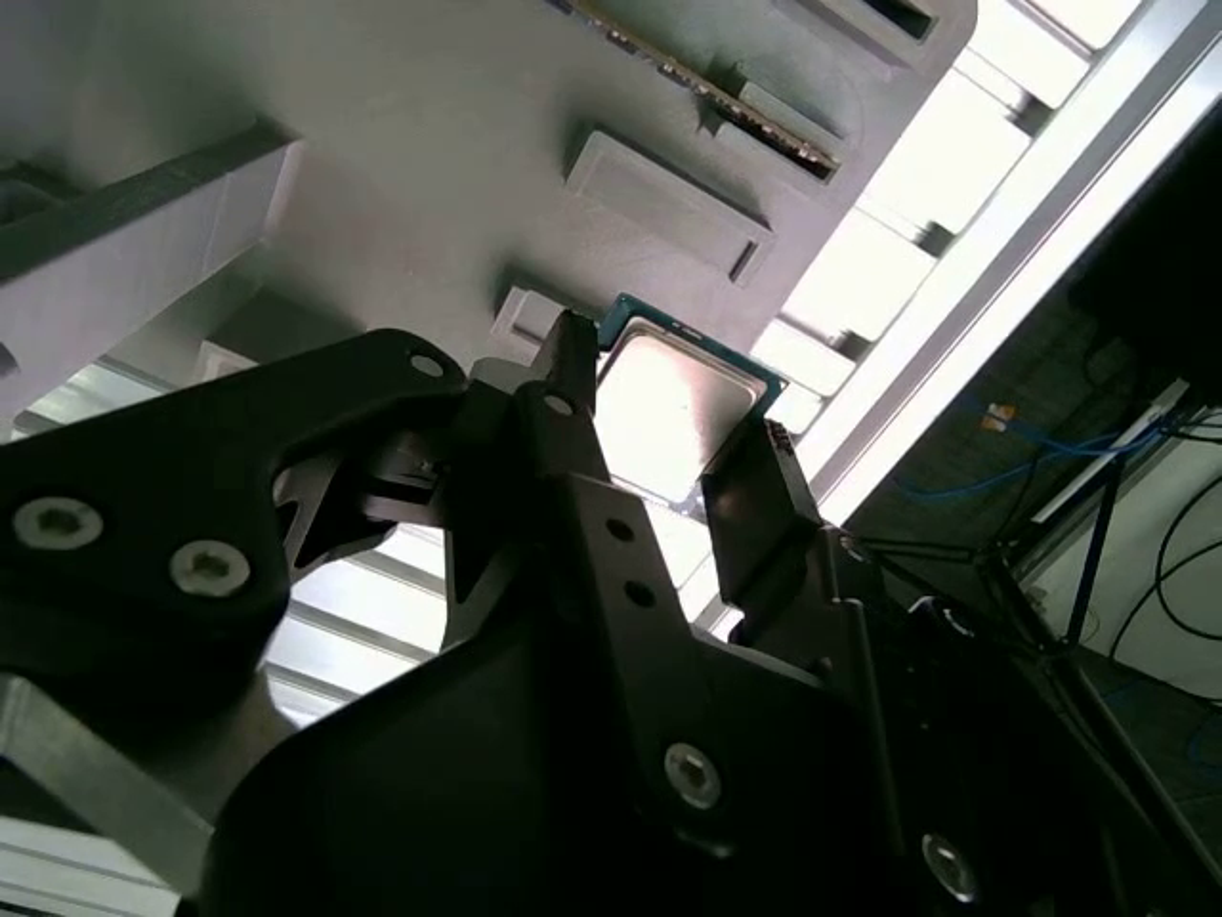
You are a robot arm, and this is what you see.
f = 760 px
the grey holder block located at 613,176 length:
6 centimeters.
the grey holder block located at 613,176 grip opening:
2 centimeters.
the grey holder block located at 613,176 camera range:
20 centimeters.
